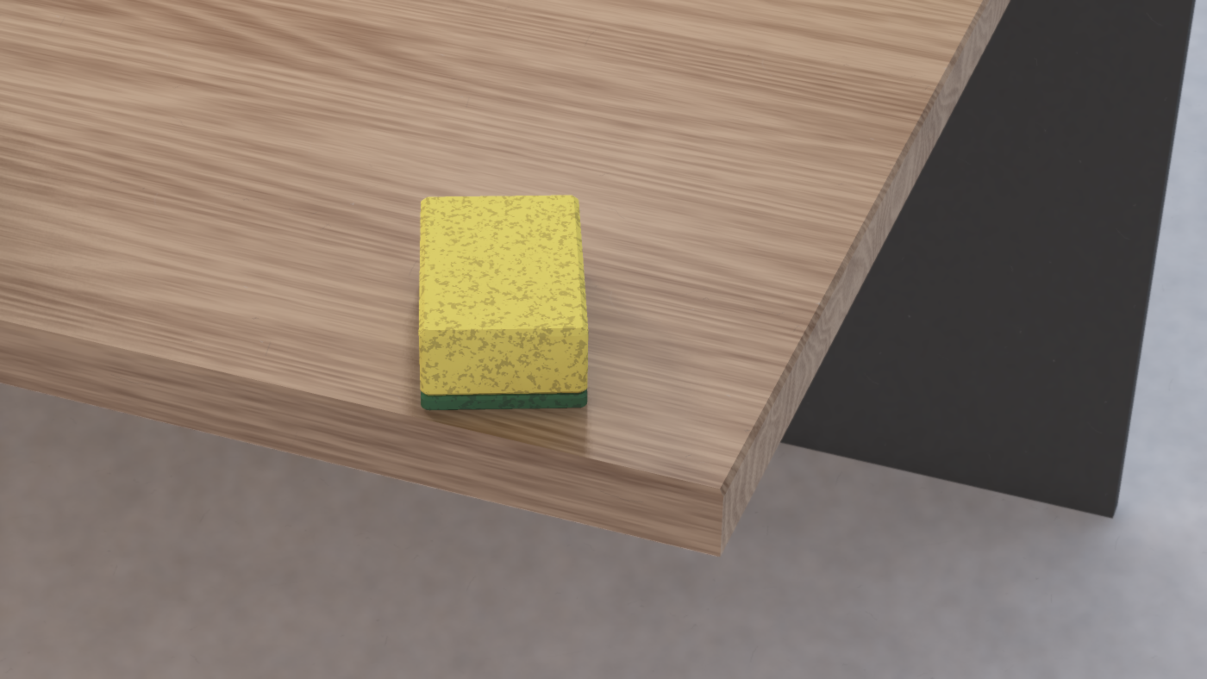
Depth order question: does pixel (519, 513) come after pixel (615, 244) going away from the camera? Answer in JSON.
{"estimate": true}
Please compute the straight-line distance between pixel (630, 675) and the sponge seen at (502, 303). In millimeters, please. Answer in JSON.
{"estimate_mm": 1179}
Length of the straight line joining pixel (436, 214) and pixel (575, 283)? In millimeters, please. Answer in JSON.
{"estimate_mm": 68}
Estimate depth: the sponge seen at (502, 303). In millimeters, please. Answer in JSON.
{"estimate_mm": 981}
